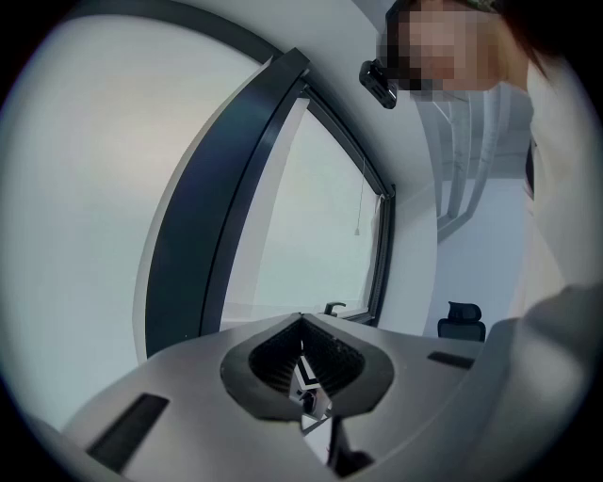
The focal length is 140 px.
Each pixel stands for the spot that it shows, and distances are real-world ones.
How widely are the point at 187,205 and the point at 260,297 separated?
271mm

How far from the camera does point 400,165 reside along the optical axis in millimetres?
668

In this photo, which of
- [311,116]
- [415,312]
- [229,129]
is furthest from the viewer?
[415,312]

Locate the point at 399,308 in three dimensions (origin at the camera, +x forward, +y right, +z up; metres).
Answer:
(0.652, 0.544, -0.365)

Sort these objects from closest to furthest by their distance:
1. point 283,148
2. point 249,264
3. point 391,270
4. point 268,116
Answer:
1. point 268,116
2. point 249,264
3. point 283,148
4. point 391,270

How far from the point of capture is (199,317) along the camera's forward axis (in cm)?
16.8

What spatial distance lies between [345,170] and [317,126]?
0.227 meters

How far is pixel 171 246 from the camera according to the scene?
0.468ft

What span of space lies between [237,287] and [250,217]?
0.164 meters

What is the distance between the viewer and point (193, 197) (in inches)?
6.25

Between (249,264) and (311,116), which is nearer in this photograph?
(249,264)

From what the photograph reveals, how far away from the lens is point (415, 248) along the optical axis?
0.677 meters

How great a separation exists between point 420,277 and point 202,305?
2.984 feet

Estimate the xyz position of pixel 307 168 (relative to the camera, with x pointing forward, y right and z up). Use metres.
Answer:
(0.437, 0.024, 0.246)

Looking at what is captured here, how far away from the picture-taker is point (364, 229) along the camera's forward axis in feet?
2.342

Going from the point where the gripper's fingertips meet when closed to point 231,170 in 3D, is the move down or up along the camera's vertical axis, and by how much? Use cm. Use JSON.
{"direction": "up", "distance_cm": 16.3}

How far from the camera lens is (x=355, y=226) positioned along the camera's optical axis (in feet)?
2.140

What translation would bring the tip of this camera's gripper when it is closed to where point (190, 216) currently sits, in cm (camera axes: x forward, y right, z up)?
(4.9, -15.2, 8.8)

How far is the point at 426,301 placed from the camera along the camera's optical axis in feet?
1.842

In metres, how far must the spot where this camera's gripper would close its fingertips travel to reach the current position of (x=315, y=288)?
0.387

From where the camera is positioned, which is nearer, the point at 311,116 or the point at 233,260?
the point at 233,260

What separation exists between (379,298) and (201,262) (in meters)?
0.864

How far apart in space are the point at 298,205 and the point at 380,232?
628 mm

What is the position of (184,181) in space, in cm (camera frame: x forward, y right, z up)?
(14.7, -15.2, 8.0)

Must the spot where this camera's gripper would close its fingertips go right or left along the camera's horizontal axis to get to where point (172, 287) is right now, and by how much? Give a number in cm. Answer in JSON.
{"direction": "left", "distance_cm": 17.1}

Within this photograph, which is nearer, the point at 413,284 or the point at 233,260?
the point at 233,260

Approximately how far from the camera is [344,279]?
600mm
